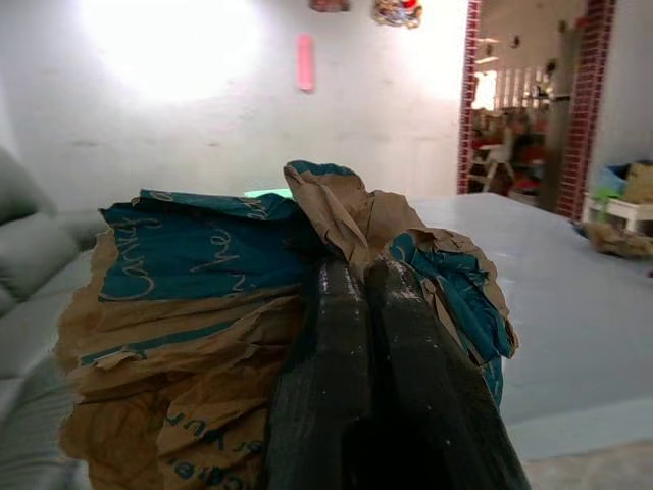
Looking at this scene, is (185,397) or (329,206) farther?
(329,206)

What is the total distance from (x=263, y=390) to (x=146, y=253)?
50 mm

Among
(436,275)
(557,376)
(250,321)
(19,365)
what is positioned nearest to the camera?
(250,321)

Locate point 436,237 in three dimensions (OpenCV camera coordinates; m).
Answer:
(0.034, -0.002, 0.130)

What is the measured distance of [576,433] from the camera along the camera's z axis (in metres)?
0.287

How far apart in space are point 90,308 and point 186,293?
0.074 ft

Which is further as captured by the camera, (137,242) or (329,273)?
(137,242)

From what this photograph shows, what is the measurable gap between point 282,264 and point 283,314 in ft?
0.061

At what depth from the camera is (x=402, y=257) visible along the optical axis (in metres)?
0.125

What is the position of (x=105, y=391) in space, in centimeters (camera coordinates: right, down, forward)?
(-4.7, 3.1, 8.7)

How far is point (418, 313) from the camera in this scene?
69 mm

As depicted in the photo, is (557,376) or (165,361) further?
(557,376)

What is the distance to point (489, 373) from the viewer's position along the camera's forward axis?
109 millimetres

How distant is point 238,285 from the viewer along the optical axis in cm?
10.9

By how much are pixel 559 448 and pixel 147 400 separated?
30.2 centimetres

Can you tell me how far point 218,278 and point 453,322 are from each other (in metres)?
0.065

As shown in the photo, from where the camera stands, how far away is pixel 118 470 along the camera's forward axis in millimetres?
84

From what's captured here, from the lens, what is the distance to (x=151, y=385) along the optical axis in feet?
0.292

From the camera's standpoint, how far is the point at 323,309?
0.070 metres

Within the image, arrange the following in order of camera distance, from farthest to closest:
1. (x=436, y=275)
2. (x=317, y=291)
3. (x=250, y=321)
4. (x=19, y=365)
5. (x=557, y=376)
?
(x=19, y=365) > (x=557, y=376) > (x=436, y=275) > (x=250, y=321) > (x=317, y=291)

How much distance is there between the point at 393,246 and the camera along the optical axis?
0.119 m

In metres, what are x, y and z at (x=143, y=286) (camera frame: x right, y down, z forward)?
(-0.046, 0.010, 0.105)
